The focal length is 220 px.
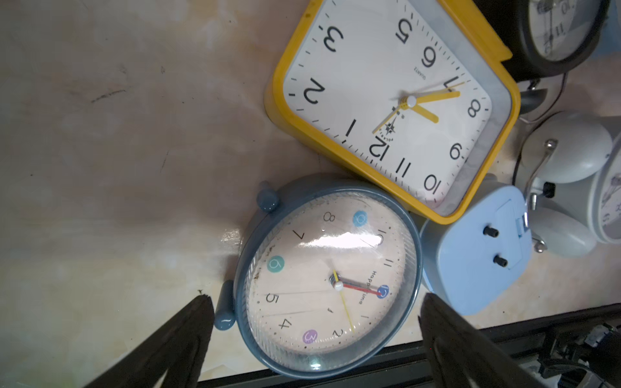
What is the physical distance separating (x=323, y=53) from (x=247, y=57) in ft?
0.16

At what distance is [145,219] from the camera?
0.421 ft

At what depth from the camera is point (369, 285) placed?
0.483ft

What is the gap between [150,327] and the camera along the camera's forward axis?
0.14m

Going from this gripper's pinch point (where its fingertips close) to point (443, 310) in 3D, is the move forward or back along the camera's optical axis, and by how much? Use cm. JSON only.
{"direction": "back", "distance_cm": 1.7}

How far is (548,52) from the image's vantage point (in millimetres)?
138

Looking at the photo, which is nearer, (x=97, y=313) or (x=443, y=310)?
(x=443, y=310)

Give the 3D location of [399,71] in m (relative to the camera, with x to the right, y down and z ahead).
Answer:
(0.049, -0.061, 0.124)

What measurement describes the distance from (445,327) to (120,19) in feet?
0.62

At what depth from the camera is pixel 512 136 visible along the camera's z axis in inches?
7.86

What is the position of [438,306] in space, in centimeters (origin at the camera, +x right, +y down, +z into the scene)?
(4.7, 4.2, 8.0)

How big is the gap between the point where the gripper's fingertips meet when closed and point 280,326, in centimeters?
5.4

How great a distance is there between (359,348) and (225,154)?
154mm

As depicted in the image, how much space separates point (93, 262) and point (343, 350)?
166 mm

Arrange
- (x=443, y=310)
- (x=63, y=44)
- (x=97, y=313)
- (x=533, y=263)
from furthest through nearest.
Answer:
(x=533, y=263) > (x=97, y=313) > (x=63, y=44) > (x=443, y=310)

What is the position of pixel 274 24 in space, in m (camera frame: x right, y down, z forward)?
(-0.023, -0.089, 0.127)

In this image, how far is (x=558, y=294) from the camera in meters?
0.28

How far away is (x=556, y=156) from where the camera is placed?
6.68 inches

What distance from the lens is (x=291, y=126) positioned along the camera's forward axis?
109 mm

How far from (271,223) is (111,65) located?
112mm

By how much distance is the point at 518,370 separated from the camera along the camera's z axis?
0.176ft

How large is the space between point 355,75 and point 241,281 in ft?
0.40

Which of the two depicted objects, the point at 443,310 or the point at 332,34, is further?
the point at 332,34

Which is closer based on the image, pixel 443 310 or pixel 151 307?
pixel 443 310

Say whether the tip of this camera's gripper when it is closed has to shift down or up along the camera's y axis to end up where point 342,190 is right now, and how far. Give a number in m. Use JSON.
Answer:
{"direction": "up", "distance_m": 0.048}

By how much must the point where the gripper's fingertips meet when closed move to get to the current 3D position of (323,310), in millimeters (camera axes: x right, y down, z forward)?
(7, 26, 46)

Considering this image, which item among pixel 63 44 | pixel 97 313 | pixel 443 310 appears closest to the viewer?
pixel 443 310
